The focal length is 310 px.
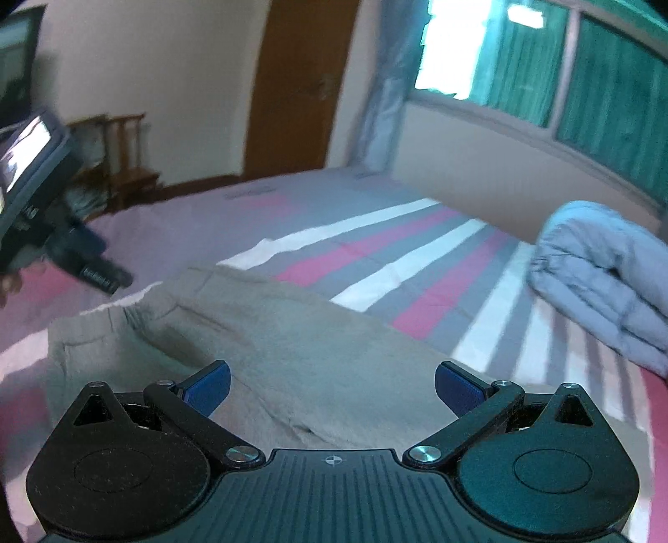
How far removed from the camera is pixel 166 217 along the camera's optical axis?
1.910 feet

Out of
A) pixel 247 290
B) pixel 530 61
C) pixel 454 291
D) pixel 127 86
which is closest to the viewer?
pixel 247 290

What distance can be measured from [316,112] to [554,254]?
158.3cm

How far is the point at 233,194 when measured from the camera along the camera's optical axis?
2.455 ft

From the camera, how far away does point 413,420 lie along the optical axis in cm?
30.9

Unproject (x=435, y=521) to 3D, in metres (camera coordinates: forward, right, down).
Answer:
(0.039, 0.017, 0.038)

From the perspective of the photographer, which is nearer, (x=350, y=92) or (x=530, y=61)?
(x=530, y=61)

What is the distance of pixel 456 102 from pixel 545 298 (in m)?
1.150

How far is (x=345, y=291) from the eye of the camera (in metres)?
0.488

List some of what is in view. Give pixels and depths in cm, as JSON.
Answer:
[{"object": "wooden chair", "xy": [125, 155], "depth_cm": 152.3}, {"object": "pants", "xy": [292, 347], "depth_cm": 36.9}, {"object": "folded blue duvet", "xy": [601, 276], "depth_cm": 50.9}, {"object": "wooden door", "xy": [301, 92], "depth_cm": 164.0}]

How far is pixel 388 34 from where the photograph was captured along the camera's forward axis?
111.9cm

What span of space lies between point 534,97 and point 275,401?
1.655 m

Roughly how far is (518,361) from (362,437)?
0.294 metres

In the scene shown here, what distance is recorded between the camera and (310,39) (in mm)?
1441

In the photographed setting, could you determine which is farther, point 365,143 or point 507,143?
point 365,143

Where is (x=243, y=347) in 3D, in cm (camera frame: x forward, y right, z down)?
(35.2, -10.8, 6.4)

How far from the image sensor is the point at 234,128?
2.048m

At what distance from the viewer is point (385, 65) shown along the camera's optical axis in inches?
47.82
